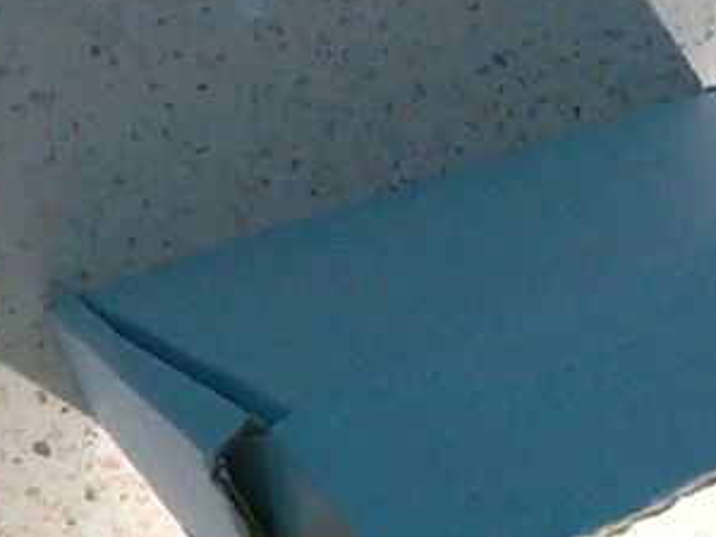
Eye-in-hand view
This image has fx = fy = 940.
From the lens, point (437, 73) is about 9.8 inches away.
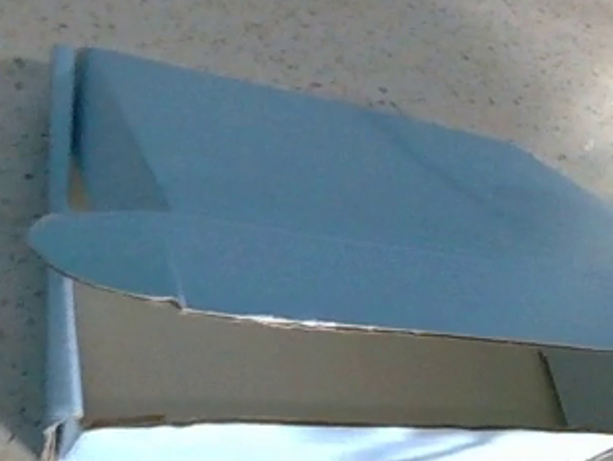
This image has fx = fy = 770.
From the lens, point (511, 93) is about 16.9 inches away.
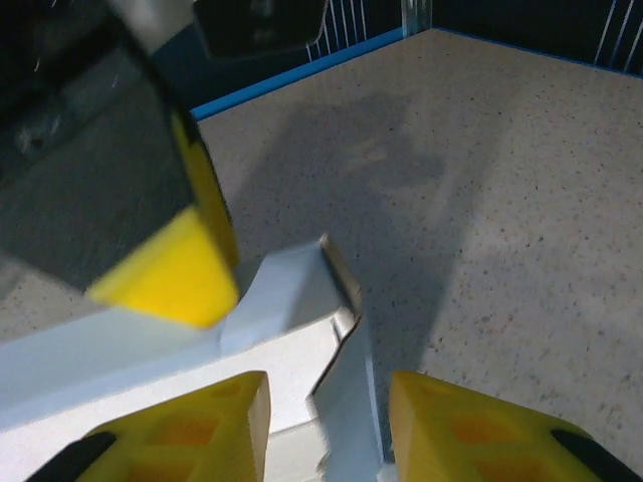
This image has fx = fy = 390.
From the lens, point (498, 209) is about 12.4 inches away.
